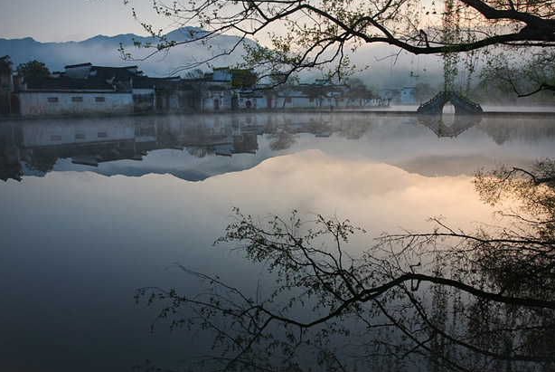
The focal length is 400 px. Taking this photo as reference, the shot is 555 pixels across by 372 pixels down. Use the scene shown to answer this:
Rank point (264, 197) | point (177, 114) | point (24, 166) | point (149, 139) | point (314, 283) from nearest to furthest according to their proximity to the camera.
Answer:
point (314, 283) < point (264, 197) < point (24, 166) < point (149, 139) < point (177, 114)

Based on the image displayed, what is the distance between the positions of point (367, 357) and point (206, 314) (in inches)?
72.4

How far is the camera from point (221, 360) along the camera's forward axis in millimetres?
3844

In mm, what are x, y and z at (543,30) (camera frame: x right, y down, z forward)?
(4042, -2361, 5834)

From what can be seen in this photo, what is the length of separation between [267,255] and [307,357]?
2479mm

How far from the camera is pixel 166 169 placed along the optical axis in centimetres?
1325

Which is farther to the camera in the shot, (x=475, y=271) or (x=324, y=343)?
(x=475, y=271)

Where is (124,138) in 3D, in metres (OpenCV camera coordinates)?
(-8.20, -2.59, 22.08)

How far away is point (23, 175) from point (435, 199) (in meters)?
11.5

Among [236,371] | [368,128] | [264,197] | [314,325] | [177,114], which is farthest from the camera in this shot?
[177,114]

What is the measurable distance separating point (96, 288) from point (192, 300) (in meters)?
1.29

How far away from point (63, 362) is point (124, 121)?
1354 inches

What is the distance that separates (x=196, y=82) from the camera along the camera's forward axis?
2199 inches

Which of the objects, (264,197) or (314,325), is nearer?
(314,325)

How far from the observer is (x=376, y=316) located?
4581 mm

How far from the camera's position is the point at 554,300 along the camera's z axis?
15.8 ft

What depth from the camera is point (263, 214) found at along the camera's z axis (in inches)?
321

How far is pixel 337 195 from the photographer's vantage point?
31.7 feet

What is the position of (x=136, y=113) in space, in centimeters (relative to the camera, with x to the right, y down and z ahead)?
(-1585, -817, 4614)

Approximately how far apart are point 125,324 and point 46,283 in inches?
64.6

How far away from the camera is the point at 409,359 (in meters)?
3.84

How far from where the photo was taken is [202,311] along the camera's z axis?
4.66 metres
